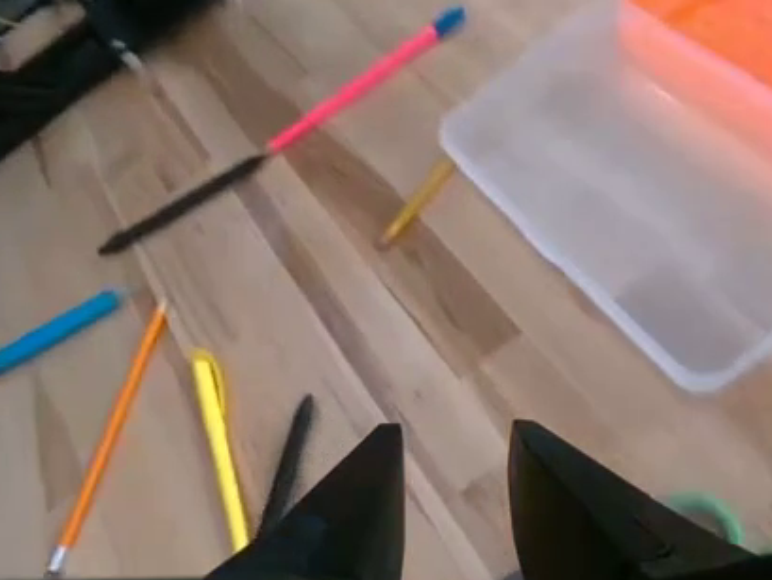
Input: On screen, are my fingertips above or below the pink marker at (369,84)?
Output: below
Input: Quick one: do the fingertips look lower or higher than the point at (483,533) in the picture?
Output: higher
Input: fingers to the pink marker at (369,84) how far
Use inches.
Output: 15.5 inches
